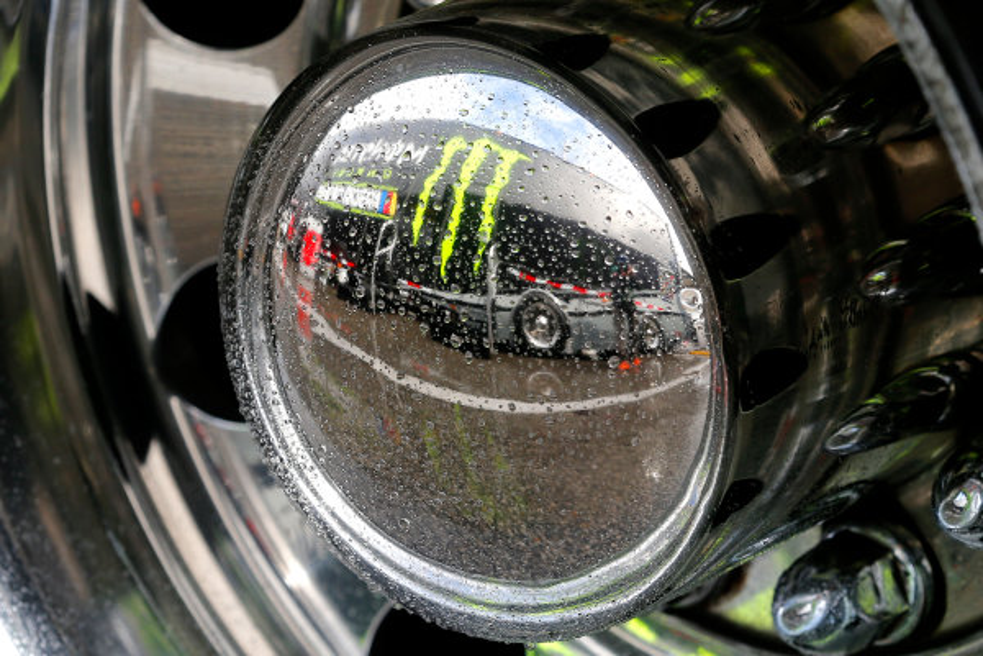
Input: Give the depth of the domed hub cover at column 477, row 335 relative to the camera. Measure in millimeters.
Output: 604
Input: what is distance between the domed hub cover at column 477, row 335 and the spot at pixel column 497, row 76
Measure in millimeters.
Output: 86
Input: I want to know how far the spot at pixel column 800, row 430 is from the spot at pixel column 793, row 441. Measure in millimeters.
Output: 4
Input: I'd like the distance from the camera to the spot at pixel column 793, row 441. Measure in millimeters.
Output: 586
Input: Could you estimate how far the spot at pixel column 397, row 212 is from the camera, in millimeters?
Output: 617
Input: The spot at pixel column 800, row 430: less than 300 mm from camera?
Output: No
